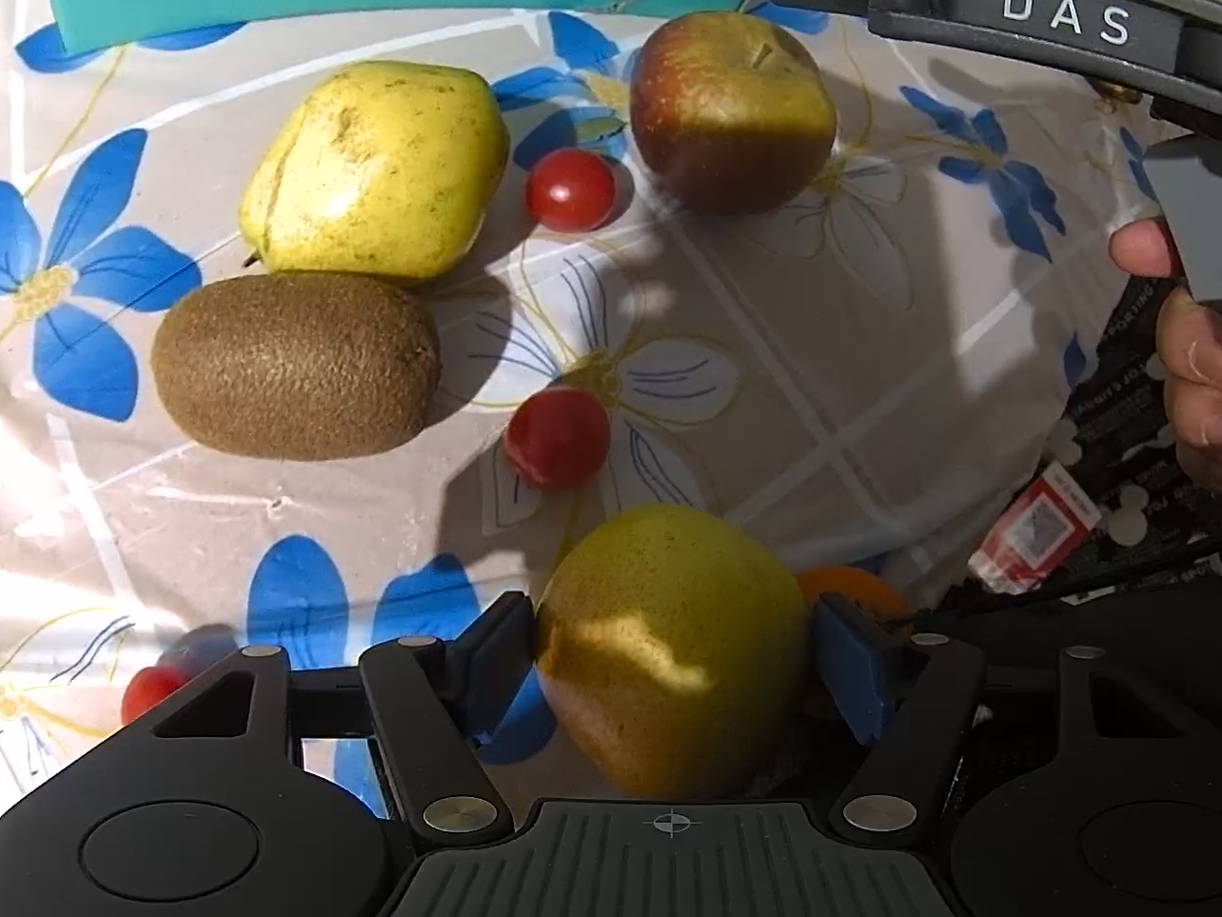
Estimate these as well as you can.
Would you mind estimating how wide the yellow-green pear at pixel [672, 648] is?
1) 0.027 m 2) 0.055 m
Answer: 2) 0.055 m
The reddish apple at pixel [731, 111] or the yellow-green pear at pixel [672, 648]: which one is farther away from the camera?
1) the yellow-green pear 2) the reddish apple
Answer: 2) the reddish apple
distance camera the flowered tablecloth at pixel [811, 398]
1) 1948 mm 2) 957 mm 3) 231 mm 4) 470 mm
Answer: 3) 231 mm
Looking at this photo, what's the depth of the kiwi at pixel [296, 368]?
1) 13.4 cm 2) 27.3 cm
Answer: 1) 13.4 cm
